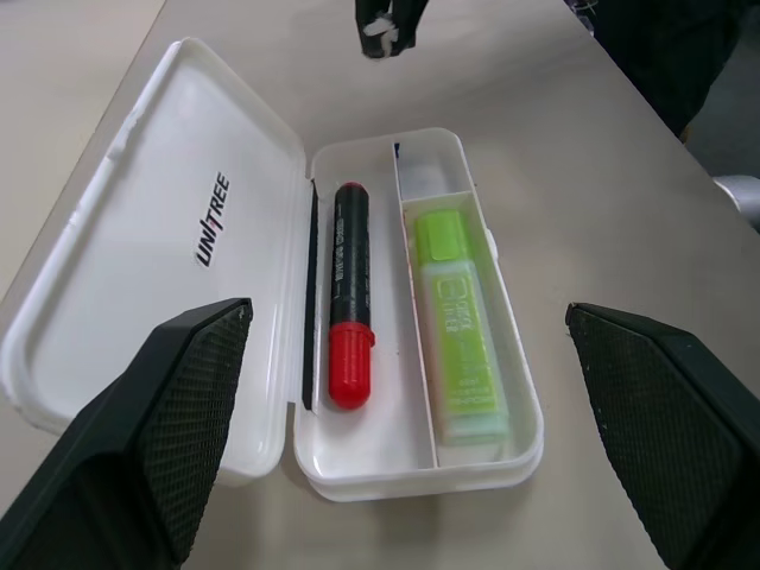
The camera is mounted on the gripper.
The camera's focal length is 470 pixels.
<question>To approach the lid from the side away from the green marker at <460, 353>, do I come in from the left or right, in the camera view?</question>
<answer>Left.</answer>
<question>If this photo were rotated 90 degrees counterclockwise, would the green marker at <460, 353> end up above or below the lid?</question>
<answer>Above.</answer>
<question>If y grows downward from the top of the photo, does the red marker at <352, 339> have a smaller y than the lid?</question>
<answer>No.</answer>
